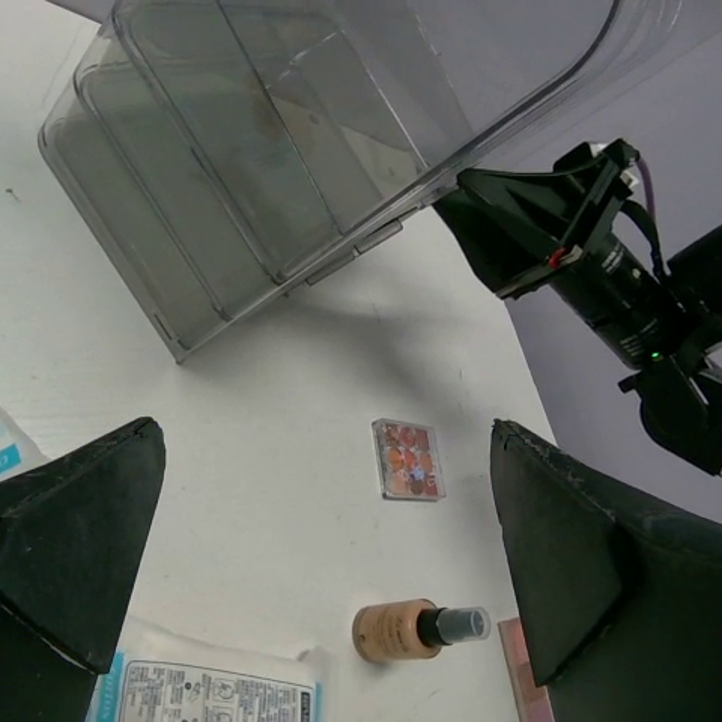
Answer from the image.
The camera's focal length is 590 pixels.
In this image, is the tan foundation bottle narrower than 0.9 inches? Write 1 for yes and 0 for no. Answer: 0
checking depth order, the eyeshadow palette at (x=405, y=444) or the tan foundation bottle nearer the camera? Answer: the tan foundation bottle
